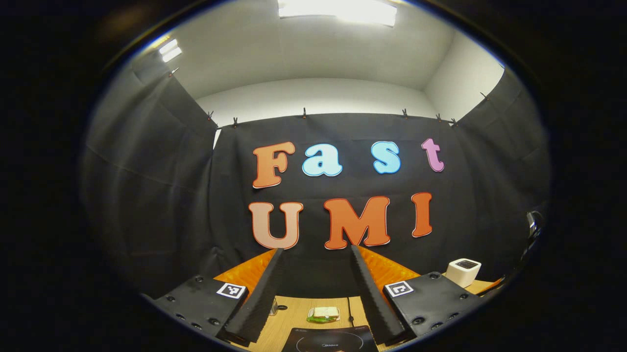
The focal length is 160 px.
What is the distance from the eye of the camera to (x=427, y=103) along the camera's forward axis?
189.2cm

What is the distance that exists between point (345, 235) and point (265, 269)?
2.205ft

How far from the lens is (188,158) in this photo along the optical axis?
0.64m

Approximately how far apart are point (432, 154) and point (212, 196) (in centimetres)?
140.1

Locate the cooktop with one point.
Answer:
[329, 341]

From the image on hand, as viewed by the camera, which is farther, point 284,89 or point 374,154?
point 284,89

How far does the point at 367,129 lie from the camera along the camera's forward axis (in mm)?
911

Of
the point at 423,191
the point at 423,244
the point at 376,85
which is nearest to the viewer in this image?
the point at 423,244

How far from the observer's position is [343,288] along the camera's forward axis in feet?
1.93

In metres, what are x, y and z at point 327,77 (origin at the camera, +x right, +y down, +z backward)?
(0.236, -1.894, -2.064)

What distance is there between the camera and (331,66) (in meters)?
1.78

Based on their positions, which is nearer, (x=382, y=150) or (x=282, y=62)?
(x=382, y=150)

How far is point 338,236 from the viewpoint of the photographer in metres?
0.69

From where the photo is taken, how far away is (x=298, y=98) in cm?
201.5

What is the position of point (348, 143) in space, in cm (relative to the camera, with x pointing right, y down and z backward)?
(20.5, -23.0, -87.9)

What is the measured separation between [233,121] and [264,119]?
333 millimetres

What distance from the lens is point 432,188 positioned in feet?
2.36

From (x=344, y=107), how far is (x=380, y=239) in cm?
194.9
